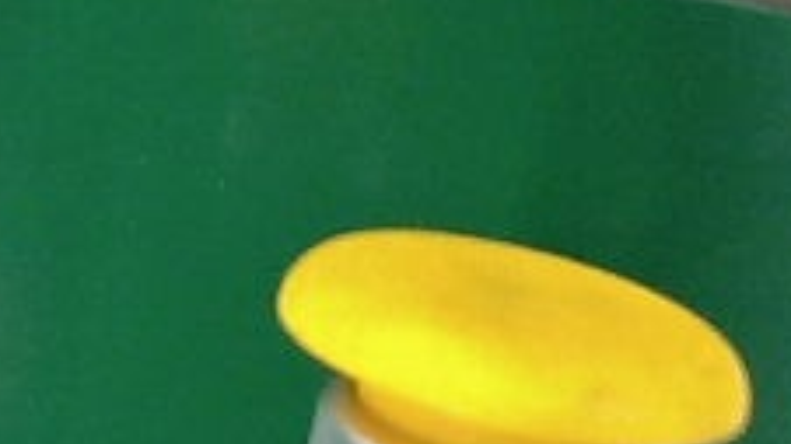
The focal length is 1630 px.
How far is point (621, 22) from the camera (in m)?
0.215
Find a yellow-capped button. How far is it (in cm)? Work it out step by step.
Pixel: (516, 368)
Opposite edges: (280, 290), (728, 439)
Size in pixels = sqrt((728 - 280)^2 + (439 - 290)^2) = 472 px
Actual size ≈ 4.0 cm
Distance = focal length * actual size / size in pixels = 1630 * 4.0 / 472 = 13.8 cm
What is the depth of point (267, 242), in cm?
21.5
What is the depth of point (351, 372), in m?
0.136
